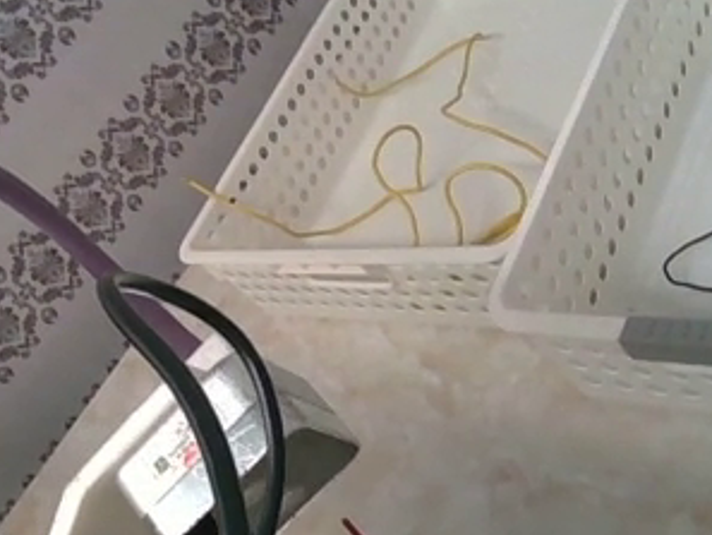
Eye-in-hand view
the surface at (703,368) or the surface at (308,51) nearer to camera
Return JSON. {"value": "surface at (703,368)"}
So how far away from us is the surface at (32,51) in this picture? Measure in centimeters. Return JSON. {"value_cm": 70.9}
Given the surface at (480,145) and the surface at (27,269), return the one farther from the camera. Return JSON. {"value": "surface at (27,269)"}
